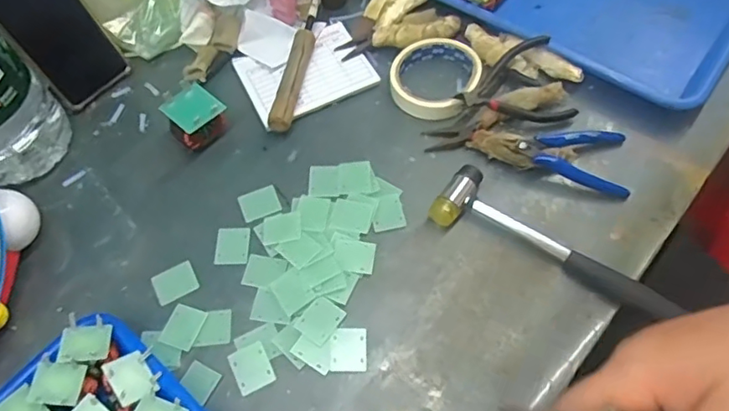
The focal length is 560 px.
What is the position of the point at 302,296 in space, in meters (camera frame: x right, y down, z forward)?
(-0.052, 0.077, 0.476)

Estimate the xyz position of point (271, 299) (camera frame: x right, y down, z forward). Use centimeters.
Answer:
(-8.0, 8.0, 48.1)

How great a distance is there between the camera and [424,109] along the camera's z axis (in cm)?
56.0

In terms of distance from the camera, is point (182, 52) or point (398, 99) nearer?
point (398, 99)

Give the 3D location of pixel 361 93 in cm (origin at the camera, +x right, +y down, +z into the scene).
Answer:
(-0.3, -11.8, 59.1)

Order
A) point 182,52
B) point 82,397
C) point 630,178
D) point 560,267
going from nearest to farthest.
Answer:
point 82,397 → point 560,267 → point 630,178 → point 182,52

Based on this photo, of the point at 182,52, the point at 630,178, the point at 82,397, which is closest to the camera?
the point at 82,397

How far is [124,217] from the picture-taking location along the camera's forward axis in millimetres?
533

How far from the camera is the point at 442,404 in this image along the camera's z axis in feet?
1.430

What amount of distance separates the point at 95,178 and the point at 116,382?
0.235m

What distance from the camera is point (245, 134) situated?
56.9cm

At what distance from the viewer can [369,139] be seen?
56.3 centimetres

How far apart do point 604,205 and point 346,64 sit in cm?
29.7

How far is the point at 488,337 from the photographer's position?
45.7cm

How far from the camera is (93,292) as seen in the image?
1.626 feet

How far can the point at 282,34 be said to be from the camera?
610 mm

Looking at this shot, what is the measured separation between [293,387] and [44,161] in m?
0.350

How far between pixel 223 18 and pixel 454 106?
0.884 feet

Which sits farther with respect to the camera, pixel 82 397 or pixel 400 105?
pixel 400 105

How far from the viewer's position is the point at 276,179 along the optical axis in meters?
0.544

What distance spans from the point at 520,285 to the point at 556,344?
0.055 meters

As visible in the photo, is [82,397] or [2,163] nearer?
[82,397]

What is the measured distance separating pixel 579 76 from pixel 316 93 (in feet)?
0.881
